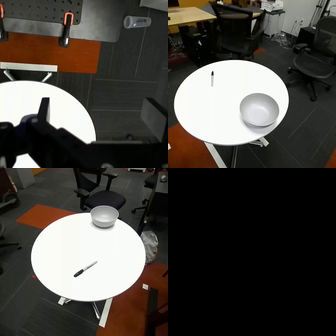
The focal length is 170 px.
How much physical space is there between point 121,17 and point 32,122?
0.633 metres

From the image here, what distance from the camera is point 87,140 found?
2.503ft

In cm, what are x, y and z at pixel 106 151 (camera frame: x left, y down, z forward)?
(-1.1, 3.5, 8.9)

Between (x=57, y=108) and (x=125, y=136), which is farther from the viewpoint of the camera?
(x=125, y=136)

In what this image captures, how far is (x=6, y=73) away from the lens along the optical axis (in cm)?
113.5

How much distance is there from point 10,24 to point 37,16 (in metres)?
0.095

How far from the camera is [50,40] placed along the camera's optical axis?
1238 mm

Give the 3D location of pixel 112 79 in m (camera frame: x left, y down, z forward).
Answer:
(-0.238, -0.037, 1.507)

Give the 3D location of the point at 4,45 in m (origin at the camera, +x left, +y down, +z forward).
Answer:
(0.556, -0.271, 1.144)

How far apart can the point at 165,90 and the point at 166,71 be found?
7.23 inches

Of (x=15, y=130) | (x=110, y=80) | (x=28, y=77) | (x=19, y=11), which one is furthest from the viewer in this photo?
(x=110, y=80)

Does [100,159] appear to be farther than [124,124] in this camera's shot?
No

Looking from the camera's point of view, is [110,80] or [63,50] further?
[110,80]

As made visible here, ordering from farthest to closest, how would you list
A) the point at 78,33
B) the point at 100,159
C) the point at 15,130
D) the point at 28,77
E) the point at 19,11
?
the point at 28,77 > the point at 78,33 > the point at 19,11 > the point at 15,130 > the point at 100,159

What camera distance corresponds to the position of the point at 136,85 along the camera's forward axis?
5.236 feet

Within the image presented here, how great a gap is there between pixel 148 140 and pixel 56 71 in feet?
3.907

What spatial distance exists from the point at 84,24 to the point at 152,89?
1.236 meters

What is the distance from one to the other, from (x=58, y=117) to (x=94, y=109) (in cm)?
87.7

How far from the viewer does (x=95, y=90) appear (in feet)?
4.876

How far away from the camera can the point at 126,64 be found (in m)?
1.505

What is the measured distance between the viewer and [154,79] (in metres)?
1.637

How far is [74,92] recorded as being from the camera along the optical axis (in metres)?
1.429

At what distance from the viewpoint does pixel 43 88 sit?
0.627 m
